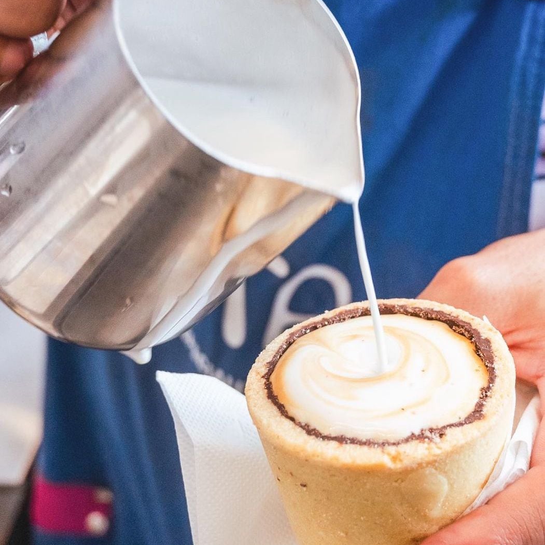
Report the depth value at the chocolate lining inside cookie seen at <406, 310>.
Answer: 0.279 metres
distance from camera to the latte art swirl seen at <372, 396>?
Answer: 0.252 metres
Which has the larger depth value, point <506, 42> or point <46, 196>?
Answer: Point <506, 42>
I'd like the distance from the camera to point <151, 294>.
Answer: 0.229 metres
distance from camera to point <325, 134>?
Answer: 0.240 metres
